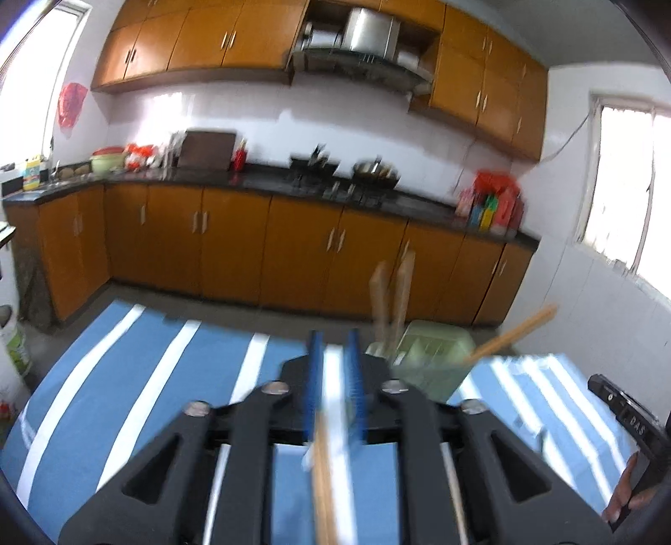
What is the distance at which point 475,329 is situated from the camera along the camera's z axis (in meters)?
1.841

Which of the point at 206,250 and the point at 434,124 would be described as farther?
the point at 434,124

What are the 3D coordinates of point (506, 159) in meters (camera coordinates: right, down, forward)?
(1.571, -1.036, 1.822)

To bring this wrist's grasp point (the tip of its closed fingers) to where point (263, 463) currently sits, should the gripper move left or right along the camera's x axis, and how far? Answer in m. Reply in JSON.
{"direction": "left", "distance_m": 0.016}

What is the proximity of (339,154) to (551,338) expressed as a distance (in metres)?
2.042

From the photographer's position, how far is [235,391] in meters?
0.322

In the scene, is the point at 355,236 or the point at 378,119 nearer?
the point at 355,236

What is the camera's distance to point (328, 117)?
1.606 m

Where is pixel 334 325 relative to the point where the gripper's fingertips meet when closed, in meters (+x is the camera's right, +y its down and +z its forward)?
(0.001, 0.299, 1.457)

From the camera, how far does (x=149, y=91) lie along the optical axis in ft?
4.205

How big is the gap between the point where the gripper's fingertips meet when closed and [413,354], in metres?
0.228

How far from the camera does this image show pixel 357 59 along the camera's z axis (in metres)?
1.097

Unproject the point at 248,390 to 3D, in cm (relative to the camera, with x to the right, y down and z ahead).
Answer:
(-12.5, 17.1, 33.2)

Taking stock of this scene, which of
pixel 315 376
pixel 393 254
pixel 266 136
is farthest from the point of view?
pixel 266 136

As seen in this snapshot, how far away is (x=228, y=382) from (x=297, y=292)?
1191mm

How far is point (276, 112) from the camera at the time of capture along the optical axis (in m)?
1.549

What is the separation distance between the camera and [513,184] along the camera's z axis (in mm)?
1696

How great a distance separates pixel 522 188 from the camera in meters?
1.727

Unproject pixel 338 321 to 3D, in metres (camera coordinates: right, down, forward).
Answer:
(0.022, 0.317, 1.637)

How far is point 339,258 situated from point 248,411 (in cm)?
139.4

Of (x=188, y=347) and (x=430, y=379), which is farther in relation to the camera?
(x=188, y=347)

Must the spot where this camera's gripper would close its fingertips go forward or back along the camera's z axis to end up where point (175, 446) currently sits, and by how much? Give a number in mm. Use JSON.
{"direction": "back", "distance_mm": 82}

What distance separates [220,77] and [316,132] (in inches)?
32.37

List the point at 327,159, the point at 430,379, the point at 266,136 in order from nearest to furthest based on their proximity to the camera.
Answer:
the point at 430,379 → the point at 327,159 → the point at 266,136

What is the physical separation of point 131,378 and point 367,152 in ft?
6.138

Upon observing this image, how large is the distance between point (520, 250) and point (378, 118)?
1441 millimetres

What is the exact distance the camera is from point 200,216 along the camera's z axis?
1.250 m
